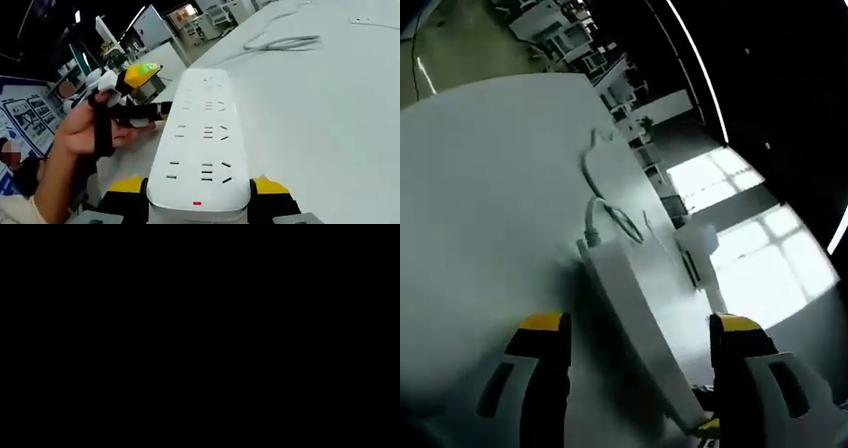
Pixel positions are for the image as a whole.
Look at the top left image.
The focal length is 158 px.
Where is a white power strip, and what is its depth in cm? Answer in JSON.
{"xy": [202, 136], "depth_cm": 13.3}
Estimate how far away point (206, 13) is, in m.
3.588
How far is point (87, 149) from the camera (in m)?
0.186
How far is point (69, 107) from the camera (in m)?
1.614
